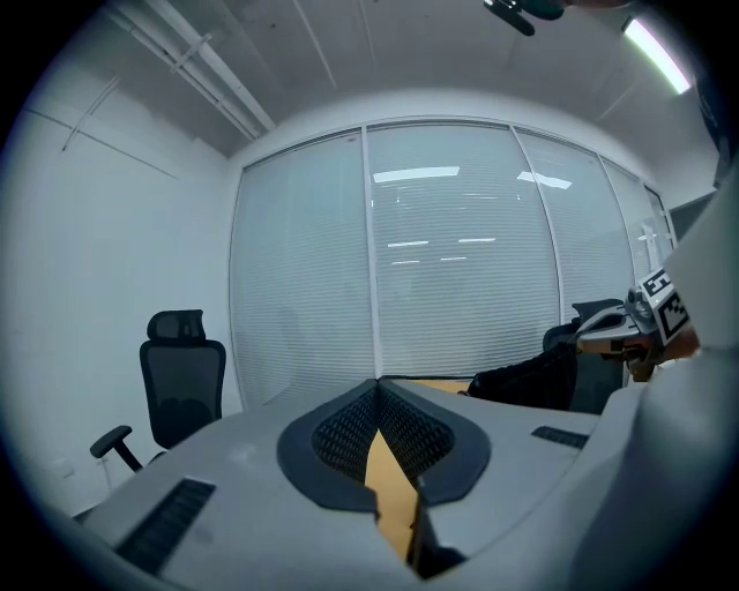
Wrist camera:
Of pixel (377, 453) and pixel (319, 231), is the latter farther from the camera? Return a boolean. -> True
Report the depth value at pixel (441, 170). Give it in cm. -> Around 84 centimeters.
Please tell me the depth of pixel (322, 301) as seen from the camera. Give it in cm. -> Around 93 centimeters.
Determine whether pixel (304, 177) is located at a distance greater than 200 centimeters from the camera. Return a boolean. -> False
Which one is deeper in the image, pixel (238, 326) or pixel (456, 167)? -> Pixel (238, 326).
how far between pixel (238, 326) and pixel (456, 167)
Give it in cm. -> Around 172 centimeters.
What is the distance between pixel (441, 170) and pixel (304, 177), measured point to point in cm? -> Around 86 centimeters.
How far are pixel (322, 301) and pixel (377, 453) from each other in cm? -> Around 74 centimeters.
